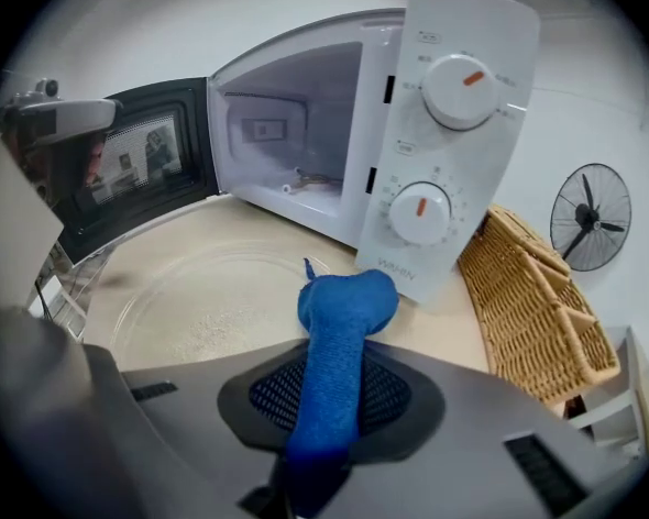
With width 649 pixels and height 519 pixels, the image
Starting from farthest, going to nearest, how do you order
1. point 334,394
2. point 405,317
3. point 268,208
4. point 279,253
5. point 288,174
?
1. point 288,174
2. point 268,208
3. point 279,253
4. point 405,317
5. point 334,394

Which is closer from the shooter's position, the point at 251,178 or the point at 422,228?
the point at 422,228

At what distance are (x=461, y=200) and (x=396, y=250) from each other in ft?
0.20

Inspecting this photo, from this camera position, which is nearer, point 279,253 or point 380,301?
point 380,301

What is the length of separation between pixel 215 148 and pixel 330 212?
0.28 metres

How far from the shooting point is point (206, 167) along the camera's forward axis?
26.9 centimetres

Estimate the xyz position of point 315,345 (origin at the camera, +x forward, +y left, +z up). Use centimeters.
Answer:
(8.7, 0.6, -4.8)

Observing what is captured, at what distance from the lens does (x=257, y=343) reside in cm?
12.3

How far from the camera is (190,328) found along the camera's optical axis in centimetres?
12.4

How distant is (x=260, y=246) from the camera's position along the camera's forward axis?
0.708ft

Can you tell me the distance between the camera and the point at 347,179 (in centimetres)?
15.8

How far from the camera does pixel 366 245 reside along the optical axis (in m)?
0.15

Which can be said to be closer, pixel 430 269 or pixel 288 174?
pixel 430 269

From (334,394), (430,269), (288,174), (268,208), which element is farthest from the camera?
(288,174)

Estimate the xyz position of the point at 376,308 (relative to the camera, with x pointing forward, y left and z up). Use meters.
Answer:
(0.101, -0.033, -0.031)

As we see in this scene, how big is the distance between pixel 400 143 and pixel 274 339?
0.564ft

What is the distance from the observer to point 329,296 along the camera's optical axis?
0.329ft

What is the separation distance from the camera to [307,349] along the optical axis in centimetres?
9.0

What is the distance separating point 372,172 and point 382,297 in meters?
0.11

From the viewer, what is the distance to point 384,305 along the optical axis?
10.4 centimetres

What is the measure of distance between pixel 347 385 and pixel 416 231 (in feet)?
0.33

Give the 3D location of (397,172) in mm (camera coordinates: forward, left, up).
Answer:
(100, -49, 60)

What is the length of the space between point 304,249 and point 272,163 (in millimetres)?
298
